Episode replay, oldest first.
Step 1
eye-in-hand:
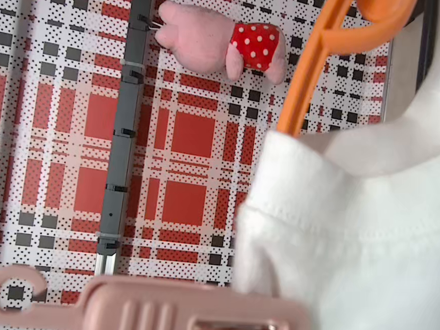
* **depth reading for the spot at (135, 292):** 70 millimetres
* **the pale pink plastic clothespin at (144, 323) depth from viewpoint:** 70 millimetres
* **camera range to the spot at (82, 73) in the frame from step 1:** 582 millimetres
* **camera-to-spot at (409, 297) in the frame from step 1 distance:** 84 millimetres
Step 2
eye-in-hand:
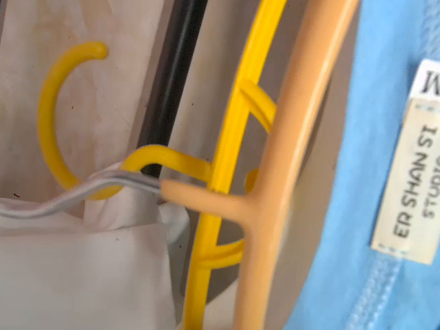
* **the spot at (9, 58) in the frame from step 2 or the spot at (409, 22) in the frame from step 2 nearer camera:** the spot at (409, 22) in the frame from step 2
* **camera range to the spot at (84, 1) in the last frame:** 264 millimetres
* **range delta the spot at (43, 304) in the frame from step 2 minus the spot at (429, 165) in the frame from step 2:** 110 millimetres
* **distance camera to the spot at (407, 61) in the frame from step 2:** 92 millimetres
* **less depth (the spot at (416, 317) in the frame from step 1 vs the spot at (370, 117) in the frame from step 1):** the spot at (416, 317) in the frame from step 1
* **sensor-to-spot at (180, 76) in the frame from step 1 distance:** 614 millimetres
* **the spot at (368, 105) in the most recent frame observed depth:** 94 millimetres
